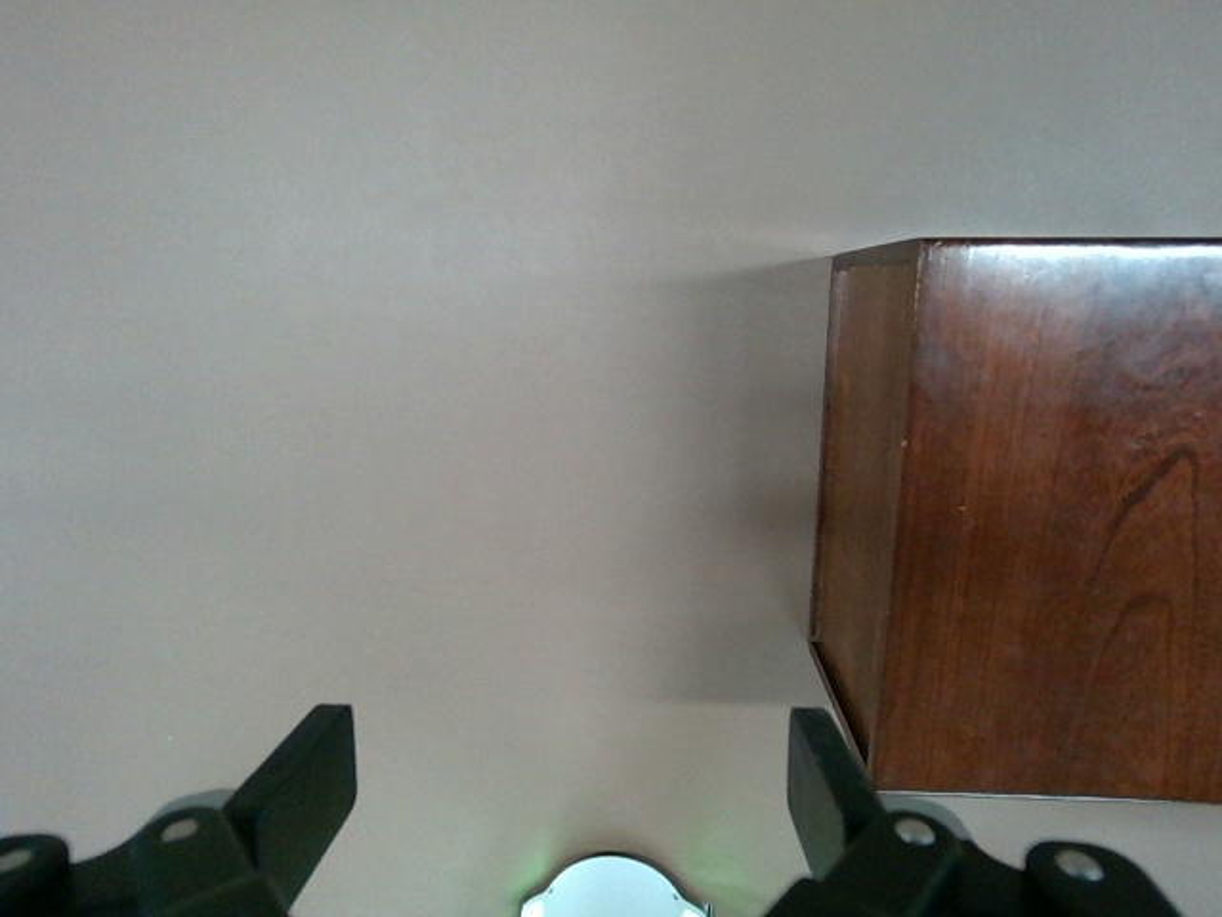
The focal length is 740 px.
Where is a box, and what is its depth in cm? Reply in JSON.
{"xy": [1051, 518], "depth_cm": 42.7}
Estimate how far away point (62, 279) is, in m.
0.644
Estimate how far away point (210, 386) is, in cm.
65.8
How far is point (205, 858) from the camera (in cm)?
9.8
